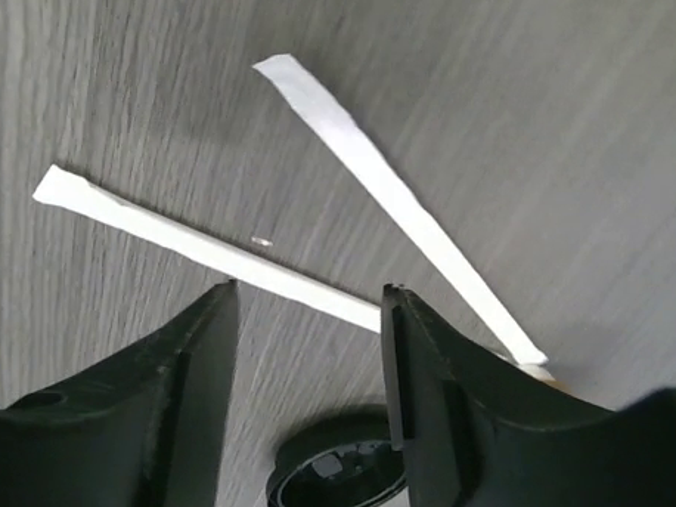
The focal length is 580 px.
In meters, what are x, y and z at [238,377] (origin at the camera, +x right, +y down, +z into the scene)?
(-0.047, 0.058, 0.271)

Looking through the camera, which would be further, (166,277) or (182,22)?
(166,277)

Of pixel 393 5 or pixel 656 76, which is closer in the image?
pixel 393 5

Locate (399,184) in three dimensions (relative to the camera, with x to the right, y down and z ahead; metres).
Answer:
(0.022, -0.026, 0.212)

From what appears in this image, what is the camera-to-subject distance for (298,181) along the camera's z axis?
20.2 centimetres

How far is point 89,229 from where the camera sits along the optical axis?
0.194 meters

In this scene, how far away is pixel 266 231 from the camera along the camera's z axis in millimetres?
214

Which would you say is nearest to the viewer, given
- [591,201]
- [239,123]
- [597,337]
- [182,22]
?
[182,22]

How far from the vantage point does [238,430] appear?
30.3 centimetres

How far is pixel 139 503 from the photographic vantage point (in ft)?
0.230

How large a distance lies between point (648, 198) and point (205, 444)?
22.6cm

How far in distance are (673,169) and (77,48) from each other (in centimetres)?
23.3

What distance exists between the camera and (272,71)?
6.70 inches

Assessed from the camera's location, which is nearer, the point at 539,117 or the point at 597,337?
the point at 539,117

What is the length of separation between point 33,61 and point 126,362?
0.346ft

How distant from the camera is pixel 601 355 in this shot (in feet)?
1.119

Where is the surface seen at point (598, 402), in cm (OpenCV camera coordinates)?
(17.0, 9.7, 38.4)

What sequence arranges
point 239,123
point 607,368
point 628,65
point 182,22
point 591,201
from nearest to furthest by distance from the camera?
point 182,22
point 239,123
point 628,65
point 591,201
point 607,368

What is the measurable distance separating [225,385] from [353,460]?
236 mm

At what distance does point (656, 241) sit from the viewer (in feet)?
0.910

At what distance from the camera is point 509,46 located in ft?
0.607

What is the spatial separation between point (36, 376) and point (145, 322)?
0.175ft

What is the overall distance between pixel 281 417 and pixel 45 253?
0.155 metres
